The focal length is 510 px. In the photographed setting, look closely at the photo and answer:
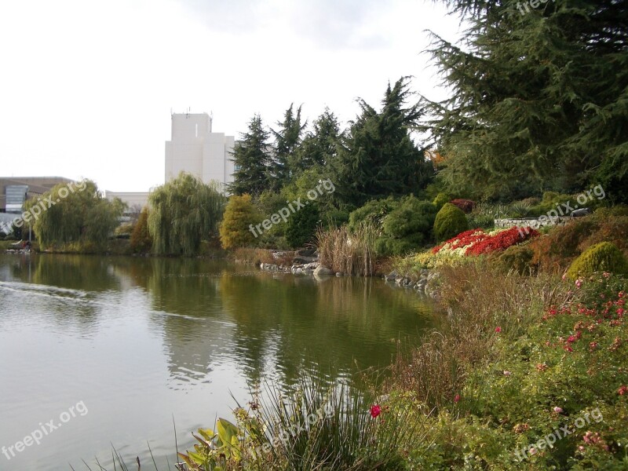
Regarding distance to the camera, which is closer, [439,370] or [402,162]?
[439,370]

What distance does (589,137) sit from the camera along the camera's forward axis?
7.59m

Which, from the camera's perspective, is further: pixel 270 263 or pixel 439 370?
pixel 270 263

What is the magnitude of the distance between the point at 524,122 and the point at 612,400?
595cm

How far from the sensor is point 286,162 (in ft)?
109

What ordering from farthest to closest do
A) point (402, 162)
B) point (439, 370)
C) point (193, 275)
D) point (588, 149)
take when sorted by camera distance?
point (402, 162), point (193, 275), point (588, 149), point (439, 370)

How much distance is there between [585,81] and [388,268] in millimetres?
9051

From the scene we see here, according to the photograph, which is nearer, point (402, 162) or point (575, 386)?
point (575, 386)

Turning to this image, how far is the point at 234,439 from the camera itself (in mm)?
2738

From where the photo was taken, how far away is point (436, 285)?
11.0 metres

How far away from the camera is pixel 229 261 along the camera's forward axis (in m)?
24.5

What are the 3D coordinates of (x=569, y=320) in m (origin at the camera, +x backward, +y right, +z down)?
(-4.36, 2.17, 0.72)

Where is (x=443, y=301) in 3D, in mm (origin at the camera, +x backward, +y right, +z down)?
(-8484, 2133, 1083)

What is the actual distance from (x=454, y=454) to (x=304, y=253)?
1840 centimetres

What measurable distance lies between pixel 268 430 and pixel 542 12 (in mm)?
7851

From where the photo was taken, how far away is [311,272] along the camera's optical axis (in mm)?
18203

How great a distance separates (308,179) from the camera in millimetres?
27031

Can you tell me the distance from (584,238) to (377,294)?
4.80m

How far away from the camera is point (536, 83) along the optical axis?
28.3ft

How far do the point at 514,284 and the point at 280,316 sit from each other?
433 centimetres

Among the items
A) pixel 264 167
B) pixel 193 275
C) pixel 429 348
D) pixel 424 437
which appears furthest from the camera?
pixel 264 167

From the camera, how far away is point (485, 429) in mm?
2588

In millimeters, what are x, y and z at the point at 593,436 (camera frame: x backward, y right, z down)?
(-2420, 1319, 949)
